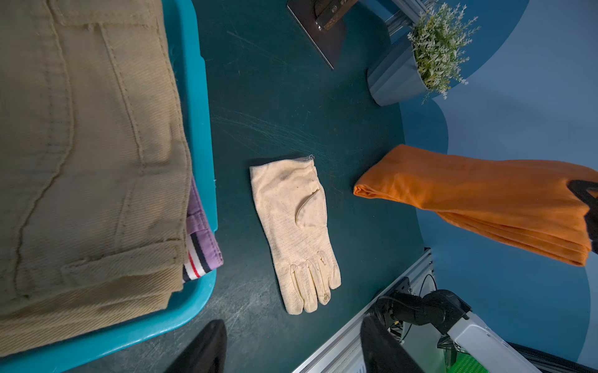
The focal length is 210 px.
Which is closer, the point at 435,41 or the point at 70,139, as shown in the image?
the point at 70,139

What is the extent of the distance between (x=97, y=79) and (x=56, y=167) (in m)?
0.055

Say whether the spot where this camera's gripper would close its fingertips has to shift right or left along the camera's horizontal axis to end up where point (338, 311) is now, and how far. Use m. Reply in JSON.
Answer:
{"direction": "right", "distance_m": 0.080}

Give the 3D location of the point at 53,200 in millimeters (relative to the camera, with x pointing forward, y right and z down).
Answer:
(112, -131, 5)

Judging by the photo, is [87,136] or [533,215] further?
[533,215]

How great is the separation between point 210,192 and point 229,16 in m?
0.276

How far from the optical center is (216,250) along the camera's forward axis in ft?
0.520

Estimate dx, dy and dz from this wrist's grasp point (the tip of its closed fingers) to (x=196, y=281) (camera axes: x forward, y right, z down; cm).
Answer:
(6.4, -7.6, 1.4)

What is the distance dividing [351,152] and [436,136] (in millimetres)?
386

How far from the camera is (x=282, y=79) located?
1.180 feet

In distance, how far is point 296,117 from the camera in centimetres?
37.3

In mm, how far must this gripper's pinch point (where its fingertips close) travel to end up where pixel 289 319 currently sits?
277

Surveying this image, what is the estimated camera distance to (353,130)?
48.5cm

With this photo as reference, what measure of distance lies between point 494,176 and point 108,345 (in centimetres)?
49.9

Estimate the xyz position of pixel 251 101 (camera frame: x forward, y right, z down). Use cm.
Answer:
(31.8, -6.9, -12.8)

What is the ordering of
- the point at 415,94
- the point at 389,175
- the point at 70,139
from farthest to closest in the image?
1. the point at 415,94
2. the point at 389,175
3. the point at 70,139

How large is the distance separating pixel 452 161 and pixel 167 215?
1.543 ft

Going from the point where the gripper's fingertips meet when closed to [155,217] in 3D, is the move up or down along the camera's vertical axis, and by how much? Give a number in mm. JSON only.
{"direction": "up", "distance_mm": 36}

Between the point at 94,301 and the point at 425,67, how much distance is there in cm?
59.8

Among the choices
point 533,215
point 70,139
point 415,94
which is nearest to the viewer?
point 70,139

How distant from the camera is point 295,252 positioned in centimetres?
33.8

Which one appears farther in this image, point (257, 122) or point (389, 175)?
point (389, 175)

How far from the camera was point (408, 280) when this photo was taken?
1.911 ft

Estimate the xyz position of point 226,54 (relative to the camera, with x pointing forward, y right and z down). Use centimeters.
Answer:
(29.8, -10.0, -18.3)

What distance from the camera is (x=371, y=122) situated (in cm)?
53.8

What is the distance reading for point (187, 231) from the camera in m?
0.149

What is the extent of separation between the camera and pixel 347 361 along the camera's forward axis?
409 mm
